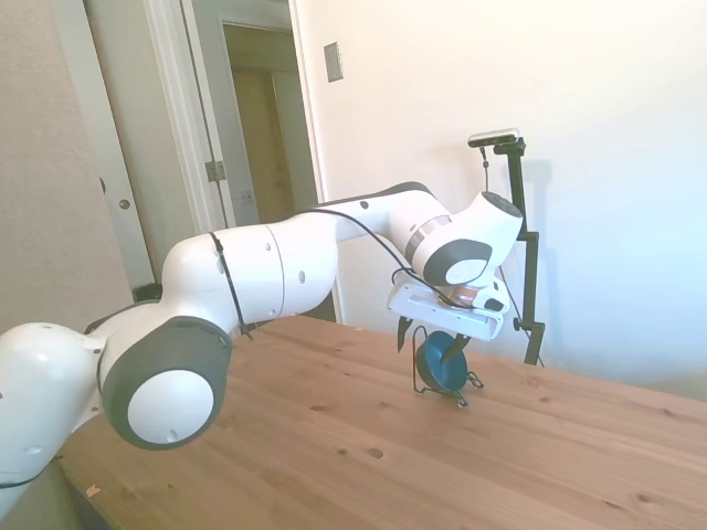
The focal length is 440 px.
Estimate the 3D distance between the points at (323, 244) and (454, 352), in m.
0.427
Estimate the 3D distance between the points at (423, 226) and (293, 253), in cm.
21.6
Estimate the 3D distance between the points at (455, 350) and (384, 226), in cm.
29.4
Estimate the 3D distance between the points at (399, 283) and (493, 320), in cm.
17.0
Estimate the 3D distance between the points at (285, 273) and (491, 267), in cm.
34.1
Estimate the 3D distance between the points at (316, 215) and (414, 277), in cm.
25.7
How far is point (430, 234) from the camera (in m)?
0.588
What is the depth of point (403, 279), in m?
0.726
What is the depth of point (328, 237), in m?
0.498
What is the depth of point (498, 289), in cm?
71.5
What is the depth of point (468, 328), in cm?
75.3
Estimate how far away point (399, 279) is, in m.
0.737
